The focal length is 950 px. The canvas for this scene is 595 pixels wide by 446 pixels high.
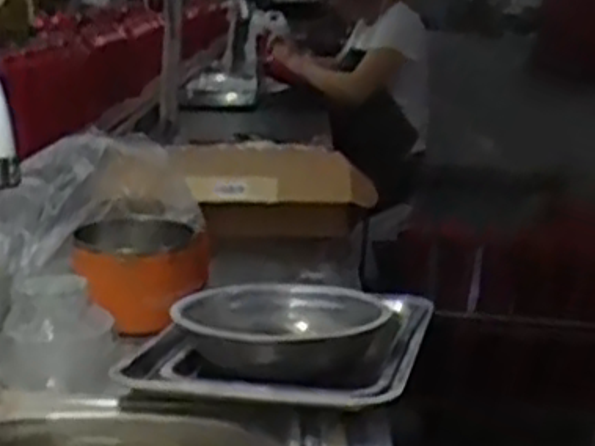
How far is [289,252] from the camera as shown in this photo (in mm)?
1357

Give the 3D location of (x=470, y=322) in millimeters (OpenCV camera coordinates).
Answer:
(411, 238, 2269)

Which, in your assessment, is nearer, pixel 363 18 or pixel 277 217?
pixel 277 217

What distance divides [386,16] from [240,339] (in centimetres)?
193.1

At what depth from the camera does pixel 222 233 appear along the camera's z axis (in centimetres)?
134.3

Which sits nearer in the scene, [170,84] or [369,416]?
[369,416]

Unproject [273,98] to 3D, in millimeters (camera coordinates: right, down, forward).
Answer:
(-68, -361, 2777)

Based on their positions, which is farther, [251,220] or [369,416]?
[251,220]

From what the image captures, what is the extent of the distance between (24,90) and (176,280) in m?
0.718

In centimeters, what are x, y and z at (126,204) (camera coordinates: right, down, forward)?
(-20.0, -2.1, 111.6)

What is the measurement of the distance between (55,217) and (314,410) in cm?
40.2

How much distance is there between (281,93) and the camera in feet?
9.001

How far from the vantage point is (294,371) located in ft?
2.688

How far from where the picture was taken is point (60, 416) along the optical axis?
2.741 feet

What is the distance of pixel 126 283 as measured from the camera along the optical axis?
1002mm

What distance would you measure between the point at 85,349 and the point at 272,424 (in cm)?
19.4

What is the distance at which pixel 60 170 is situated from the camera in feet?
3.439

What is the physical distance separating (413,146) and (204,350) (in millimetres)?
1850

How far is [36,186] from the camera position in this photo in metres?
1.021

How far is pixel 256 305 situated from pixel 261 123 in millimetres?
1547

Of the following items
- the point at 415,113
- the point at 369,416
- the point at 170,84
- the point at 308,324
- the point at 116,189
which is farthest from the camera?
the point at 415,113

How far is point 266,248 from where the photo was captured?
1.353 metres

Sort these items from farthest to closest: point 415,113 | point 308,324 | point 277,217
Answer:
point 415,113 → point 277,217 → point 308,324
